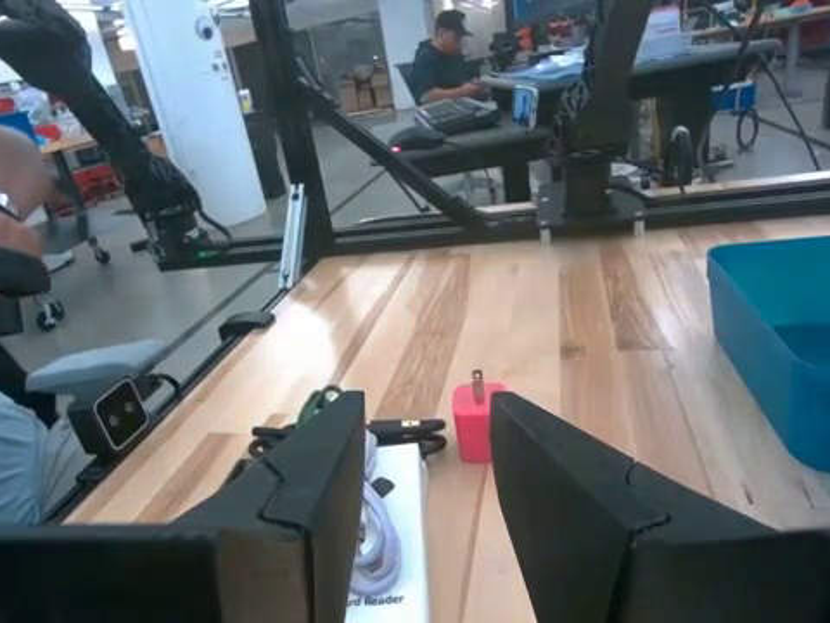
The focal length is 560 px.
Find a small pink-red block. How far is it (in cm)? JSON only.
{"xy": [472, 421], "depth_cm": 34.4}
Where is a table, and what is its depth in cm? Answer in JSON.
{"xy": [581, 295], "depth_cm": 54.7}
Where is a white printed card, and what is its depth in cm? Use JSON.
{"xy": [410, 520], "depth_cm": 28.0}
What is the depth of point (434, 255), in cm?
73.1
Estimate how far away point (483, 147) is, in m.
1.10
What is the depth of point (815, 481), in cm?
29.5
